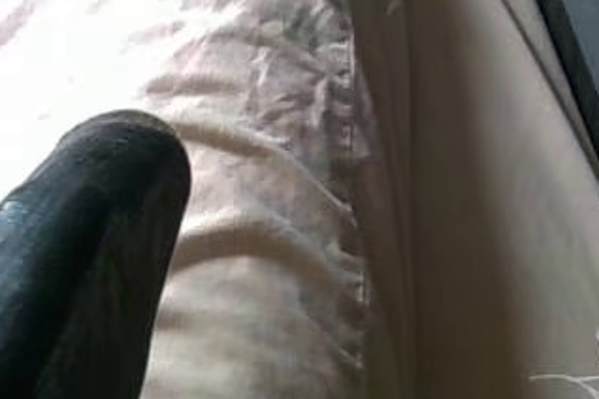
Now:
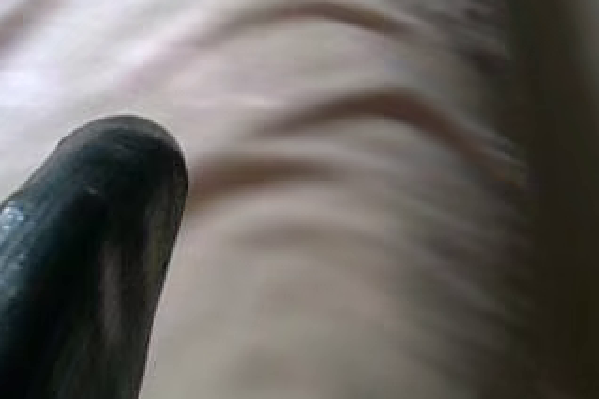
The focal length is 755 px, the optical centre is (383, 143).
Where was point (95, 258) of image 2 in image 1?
on the gripper
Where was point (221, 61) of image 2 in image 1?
hidden
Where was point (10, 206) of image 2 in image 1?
on the gripper
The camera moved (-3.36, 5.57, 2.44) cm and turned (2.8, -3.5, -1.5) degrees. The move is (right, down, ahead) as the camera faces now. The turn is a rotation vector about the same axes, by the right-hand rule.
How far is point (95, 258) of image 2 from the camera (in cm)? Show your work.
In image 1: it moves with the camera, so can't triangulate
Estimated depth ≈ 6.9 cm
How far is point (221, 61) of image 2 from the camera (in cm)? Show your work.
In image 1: hidden, so can't triangulate
Estimated depth ≈ 25.5 cm
